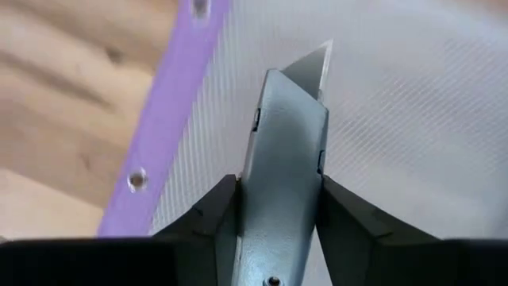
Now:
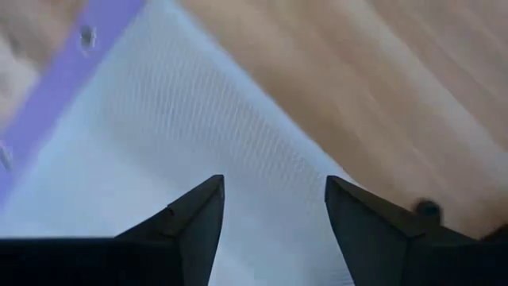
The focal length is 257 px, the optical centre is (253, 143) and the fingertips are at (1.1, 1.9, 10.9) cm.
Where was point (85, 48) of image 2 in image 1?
[198, 19]
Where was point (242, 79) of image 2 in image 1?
out of view
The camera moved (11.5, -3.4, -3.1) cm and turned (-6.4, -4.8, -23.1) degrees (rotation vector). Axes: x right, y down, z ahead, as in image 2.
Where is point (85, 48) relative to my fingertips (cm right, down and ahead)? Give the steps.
Same point in image 1: (198, 19)
Lens distortion: small
Corrected for the turn = (198, 19) rotated by (6.4, 4.8, 23.1) degrees = (279, -25)
Shift in x = 279 - 85 = 194 px
Pixels from centre = 279 - 253 = 26 px
Depth = (focal length * move right - pixels from centre * move ahead) / shift = (257 * 11.5 - 26 * (-3.1)) / 194 = (2955.5 - (-80.6)) / 194 = 3036.1 / 194 = 15.7 cm
Right of the camera = (x - centre x) * depth / focal length = (85 - 253) * 15.7 / 257 = -10.3 cm
Down from the camera = (y - centre y) * depth / focal length = (48 - 143) * 15.7 / 257 = -5.8 cm
Offset = (right, down, depth) - fingertips = (-10.3, -5.8, 15.7) - (1.1, 1.9, 10.9) = (-11.4, -7.7, 4.8) cm
Between the fingers? no
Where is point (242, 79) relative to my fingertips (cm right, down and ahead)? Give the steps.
Same point in image 1: out of view, so can't triangulate
Estimated depth: about 15.2 cm
Right of the camera = (x - centre x) * depth / focal length = (242 - 253) * 15.2 / 257 = -0.7 cm
Down from the camera = (y - centre y) * depth / focal length = (79 - 143) * 15.2 / 257 = -3.8 cm
Offset = (right, down, depth) - fingertips = (-0.7, -3.8, 15.2) - (1.1, 1.9, 10.9) = (-1.8, -5.7, 4.3) cm
Between the fingers? no
